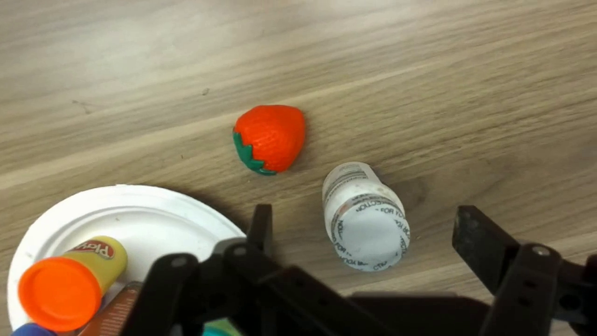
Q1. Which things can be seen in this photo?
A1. A toy strawberry, a small white bottle or container, a white plate holding a Play-Doh tub and other items, and a black gripper are seen over a wooden surface.

Q2. how wide the orange toy at (x=275, y=136) is? Report lengths in centimeters.
A2. 4.6 cm

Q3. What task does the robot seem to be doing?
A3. Picking up objects, perhaps to put them on the plate.

Q4. Is it the white bottle at (x=369, y=229) or the orange toy at (x=275, y=136) that's closer to the camera?
A4. the white bottle

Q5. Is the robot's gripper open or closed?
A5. The gripper is open, with its two fingers apart.

